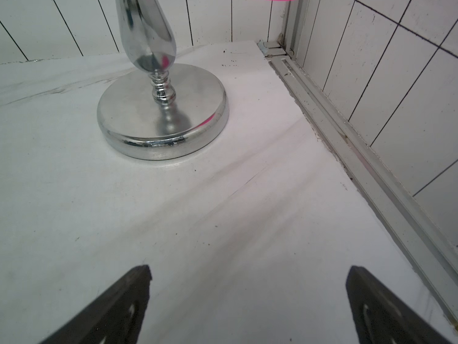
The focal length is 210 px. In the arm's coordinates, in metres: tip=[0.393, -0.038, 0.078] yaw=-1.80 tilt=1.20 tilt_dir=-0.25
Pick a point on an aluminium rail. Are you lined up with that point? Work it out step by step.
Aluminium rail: pixel (361, 154)
Going straight down, the gripper lands at: (248, 305)
Error right in the picture ≈ 0.132 m
Error up in the picture ≈ 0.141 m
Picture right, in the arm's axes = (cos(yaw), sin(yaw)) = (cos(-1.80), sin(-1.80)) = (-0.227, -0.974)
Picture up, in the arm's axes = (-sin(yaw), cos(yaw)) = (0.974, -0.227)
Move = error right × picture right + error up × picture up = 0.132 × (-0.227, -0.974) + 0.141 × (0.974, -0.227) = (0.107, -0.161) m
Goal = tip + move = (0.393, -0.038) + (0.107, -0.161) = (0.500, -0.199) m
Distance to move = √(0.107² + (-0.161)²) = 0.193 m
Lined up (within 0.02 m)? 0.193 ≥ 0.02, so no
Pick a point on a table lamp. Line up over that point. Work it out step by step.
Table lamp: pixel (162, 112)
Going straight down, the gripper lands at: (248, 305)
Error right in the picture ≈ -0.099 m
Error up in the picture ≈ 0.164 m
Picture right, in the arm's axes = (cos(yaw), sin(yaw)) = (cos(-1.80), sin(-1.80)) = (-0.227, -0.974)
Picture up, in the arm's axes = (-sin(yaw), cos(yaw)) = (0.974, -0.227)
Move = error right × picture right + error up × picture up = -0.099 × (-0.227, -0.974) + 0.164 × (0.974, -0.227) = (0.182, 0.059) m
Goal = tip + move = (0.393, -0.038) + (0.182, 0.059) = (0.575, 0.021) m
Distance to move = √(0.182² + 0.059²) = 0.191 m
Lined up before the move (within 0.02 m)? 0.191 ≥ 0.02, so no
